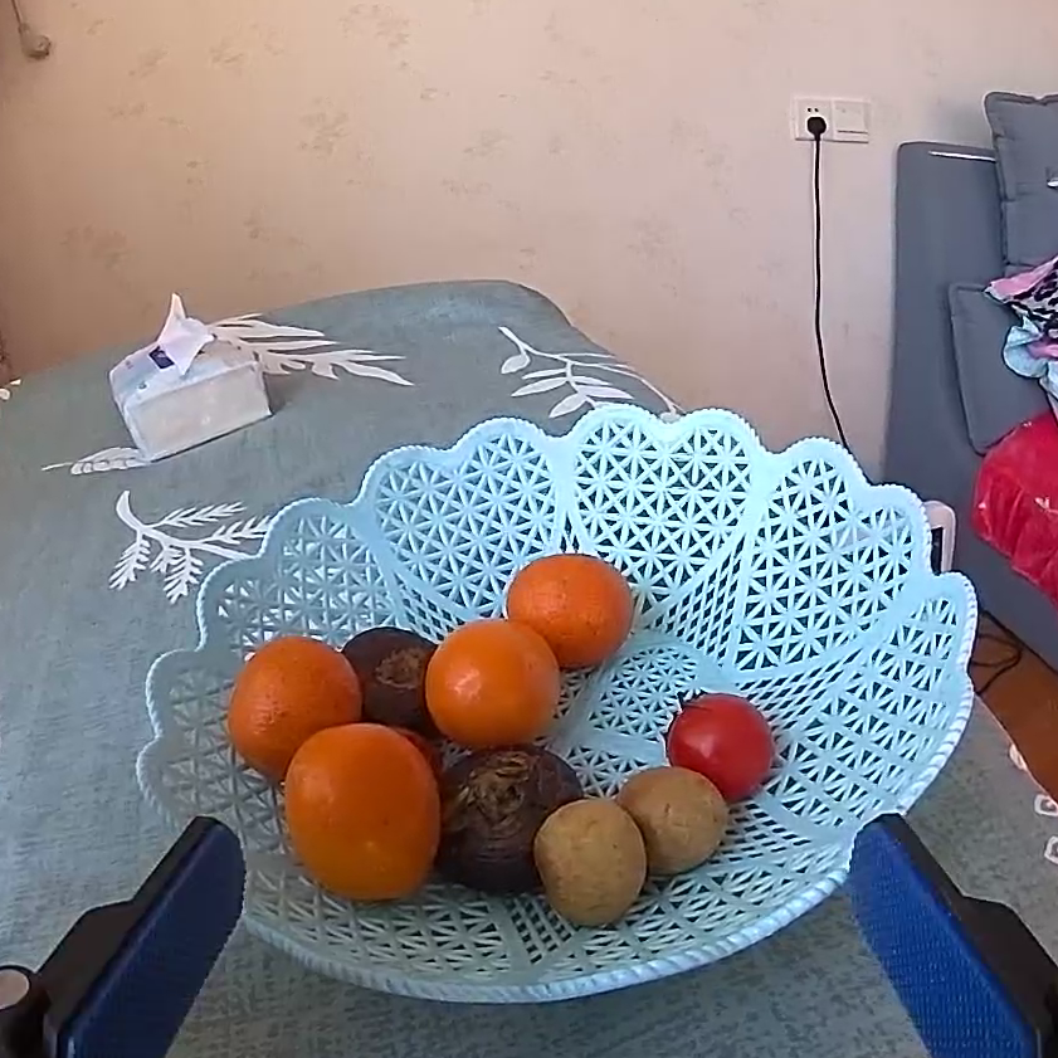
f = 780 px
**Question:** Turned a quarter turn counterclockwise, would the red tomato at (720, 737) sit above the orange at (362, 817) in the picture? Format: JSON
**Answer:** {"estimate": "yes"}

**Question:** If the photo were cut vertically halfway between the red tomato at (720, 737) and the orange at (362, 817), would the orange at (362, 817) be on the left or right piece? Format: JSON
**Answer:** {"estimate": "left"}

